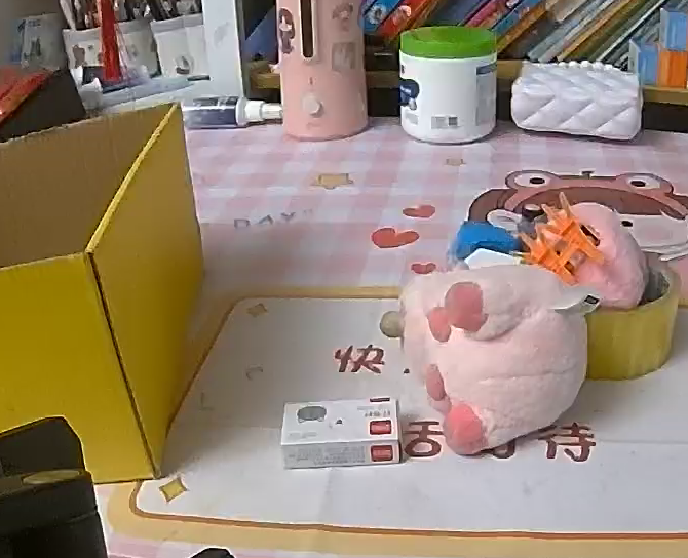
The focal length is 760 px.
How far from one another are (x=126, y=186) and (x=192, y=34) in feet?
2.323

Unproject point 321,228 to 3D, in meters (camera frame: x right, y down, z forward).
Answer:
(-0.017, -0.038, 0.575)

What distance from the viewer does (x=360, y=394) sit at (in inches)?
15.55

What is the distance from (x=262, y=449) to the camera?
363 mm

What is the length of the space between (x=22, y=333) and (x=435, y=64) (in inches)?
19.13

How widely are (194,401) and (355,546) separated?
136mm

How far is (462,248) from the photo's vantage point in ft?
1.571

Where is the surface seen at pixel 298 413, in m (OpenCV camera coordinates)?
(-0.022, 0.063, 0.360)

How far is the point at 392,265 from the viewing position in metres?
0.516

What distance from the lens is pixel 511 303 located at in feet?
1.056

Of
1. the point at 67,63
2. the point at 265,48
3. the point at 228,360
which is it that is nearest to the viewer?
the point at 228,360

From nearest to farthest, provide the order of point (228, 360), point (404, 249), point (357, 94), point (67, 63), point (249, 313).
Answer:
point (228, 360)
point (249, 313)
point (404, 249)
point (357, 94)
point (67, 63)

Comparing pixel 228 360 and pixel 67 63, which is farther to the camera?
pixel 67 63

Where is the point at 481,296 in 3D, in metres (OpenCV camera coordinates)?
(0.058, 0.007, 0.322)

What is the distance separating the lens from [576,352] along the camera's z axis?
330 mm

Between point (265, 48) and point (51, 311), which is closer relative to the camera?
point (51, 311)

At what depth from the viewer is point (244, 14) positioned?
0.825 metres

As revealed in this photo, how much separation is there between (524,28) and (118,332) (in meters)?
0.651

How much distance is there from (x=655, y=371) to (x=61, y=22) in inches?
38.81

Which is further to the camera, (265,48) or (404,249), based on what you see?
(265,48)

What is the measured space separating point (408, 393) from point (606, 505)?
4.78 inches

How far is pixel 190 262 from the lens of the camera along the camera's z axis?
1.577ft

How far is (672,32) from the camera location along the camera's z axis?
2.391 ft
